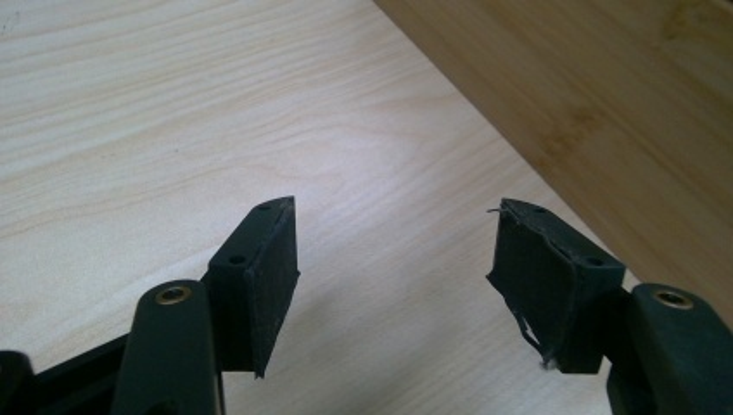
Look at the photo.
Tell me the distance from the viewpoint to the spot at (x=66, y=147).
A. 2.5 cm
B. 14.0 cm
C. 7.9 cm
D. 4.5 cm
B. 14.0 cm
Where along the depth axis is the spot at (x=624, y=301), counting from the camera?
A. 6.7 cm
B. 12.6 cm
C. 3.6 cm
A. 6.7 cm
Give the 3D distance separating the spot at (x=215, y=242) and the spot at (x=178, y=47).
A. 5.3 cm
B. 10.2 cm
B. 10.2 cm
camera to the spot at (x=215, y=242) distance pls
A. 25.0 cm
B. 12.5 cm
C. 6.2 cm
B. 12.5 cm
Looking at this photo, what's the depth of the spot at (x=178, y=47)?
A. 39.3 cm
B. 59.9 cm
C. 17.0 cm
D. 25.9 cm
C. 17.0 cm
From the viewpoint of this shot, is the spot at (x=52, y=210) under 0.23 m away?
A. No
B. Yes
B. Yes
